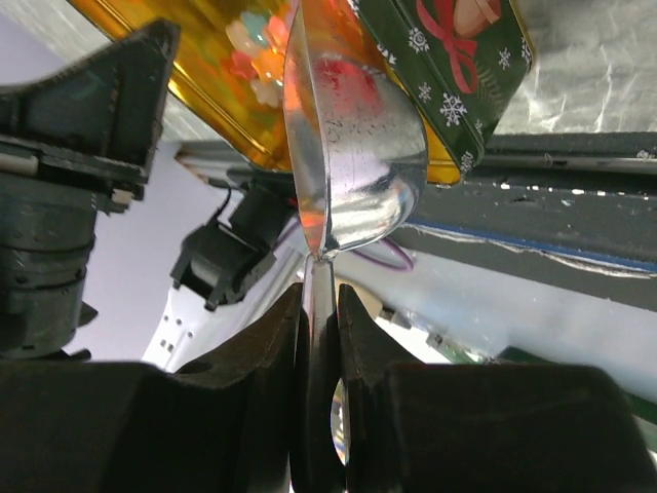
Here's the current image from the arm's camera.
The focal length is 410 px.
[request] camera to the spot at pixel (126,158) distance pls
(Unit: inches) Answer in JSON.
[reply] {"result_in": 8.5}
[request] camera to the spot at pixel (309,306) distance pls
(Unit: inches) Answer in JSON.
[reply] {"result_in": 4.4}
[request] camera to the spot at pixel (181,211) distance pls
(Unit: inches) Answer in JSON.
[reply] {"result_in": 28.1}
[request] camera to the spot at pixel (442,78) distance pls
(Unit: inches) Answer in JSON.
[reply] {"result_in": 4.6}
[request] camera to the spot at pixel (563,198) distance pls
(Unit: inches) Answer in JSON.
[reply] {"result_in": 8.1}
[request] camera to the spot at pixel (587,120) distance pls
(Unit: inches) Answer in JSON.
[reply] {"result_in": 6.2}
